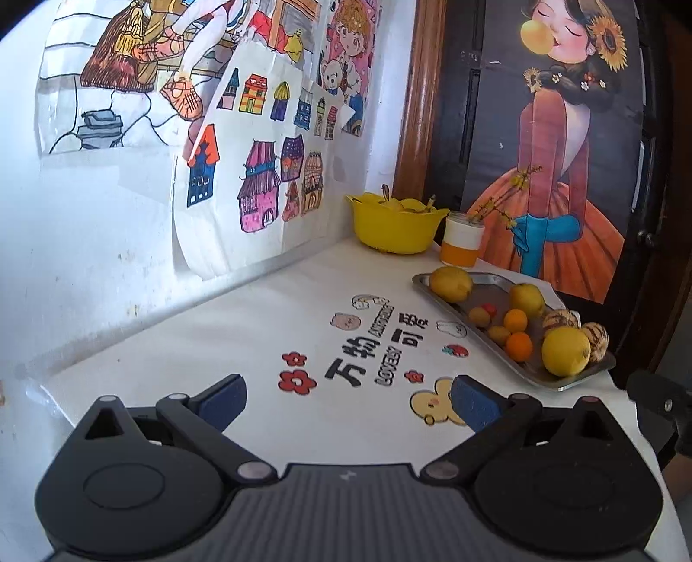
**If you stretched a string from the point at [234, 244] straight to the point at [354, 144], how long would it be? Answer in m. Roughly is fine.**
0.42

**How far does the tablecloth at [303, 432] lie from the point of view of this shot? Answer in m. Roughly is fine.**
0.20

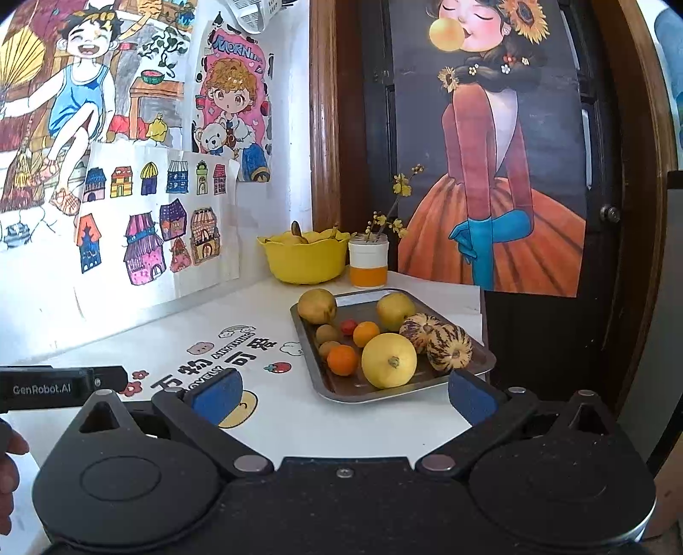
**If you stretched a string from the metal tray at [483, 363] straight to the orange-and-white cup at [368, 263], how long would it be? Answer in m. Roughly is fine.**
0.36

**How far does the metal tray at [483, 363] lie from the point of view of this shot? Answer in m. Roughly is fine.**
0.32

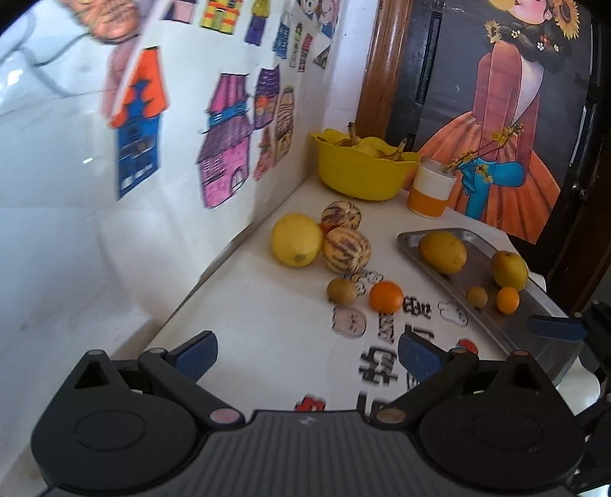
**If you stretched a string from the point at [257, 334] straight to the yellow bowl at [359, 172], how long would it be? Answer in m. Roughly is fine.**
0.34

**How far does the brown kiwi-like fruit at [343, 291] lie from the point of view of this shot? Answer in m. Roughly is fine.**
0.26

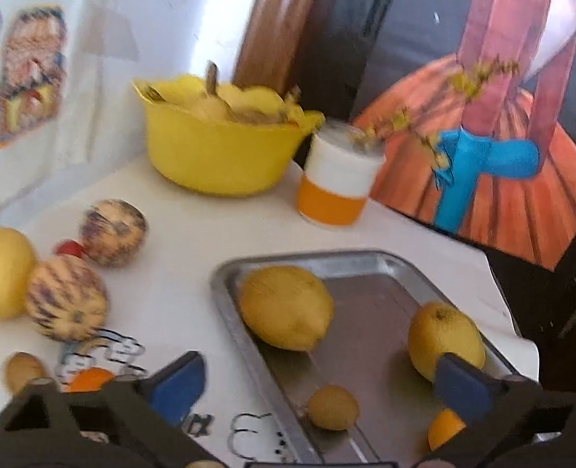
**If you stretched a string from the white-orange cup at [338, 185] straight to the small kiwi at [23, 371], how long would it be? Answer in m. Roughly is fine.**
0.34

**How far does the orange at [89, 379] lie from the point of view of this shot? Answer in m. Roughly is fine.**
0.17

